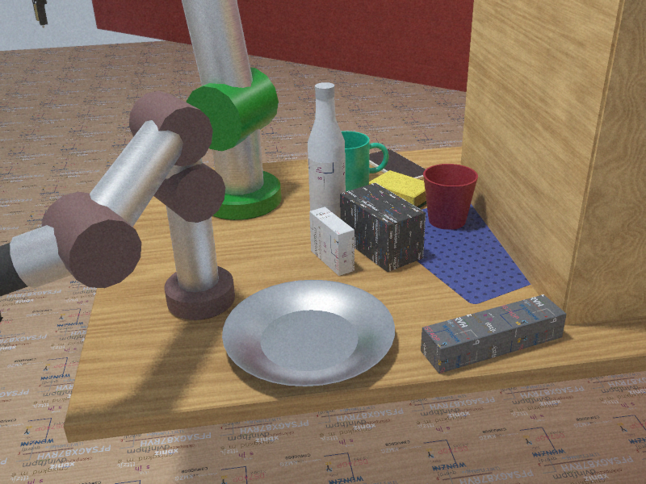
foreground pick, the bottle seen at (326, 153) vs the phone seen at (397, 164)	the bottle
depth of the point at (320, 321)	920 millimetres
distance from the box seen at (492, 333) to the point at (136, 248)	429 millimetres
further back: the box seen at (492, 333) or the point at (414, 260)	the point at (414, 260)
